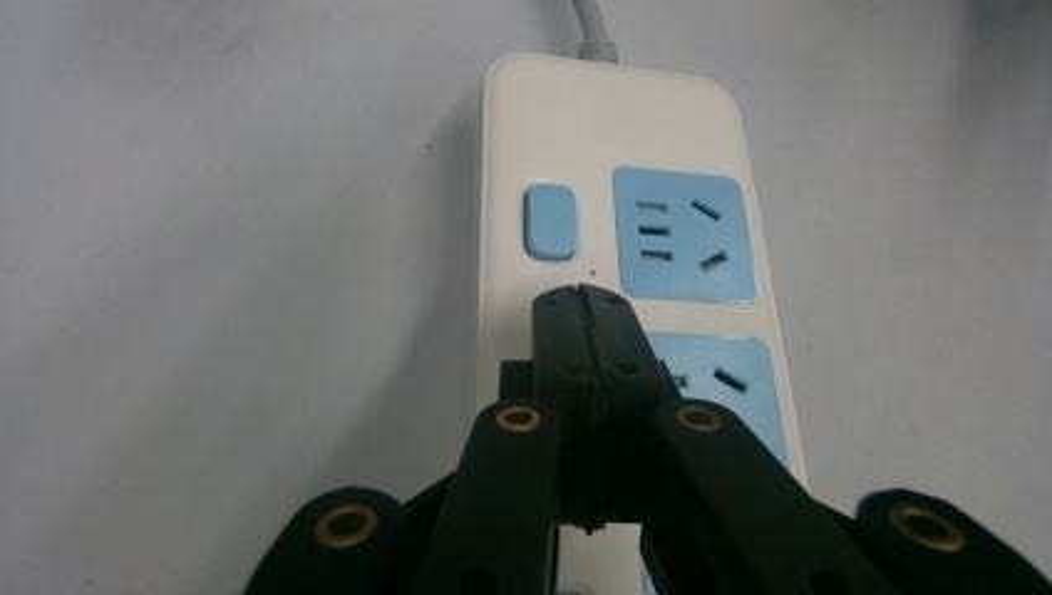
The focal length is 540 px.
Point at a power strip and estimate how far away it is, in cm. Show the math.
Location: (616, 211)
Opposite edges: (474, 263), (767, 269)
Apparent span = sqrt((767 - 474)**2 + (269 - 263)**2) = 293 px
Real span ~ 7.0 cm
Distance = focal length * real span / apparent span = 540 * 7.0 / 293 = 12.9 cm
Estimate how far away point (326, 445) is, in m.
0.124
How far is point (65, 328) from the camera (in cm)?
12.3
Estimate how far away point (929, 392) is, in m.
0.158
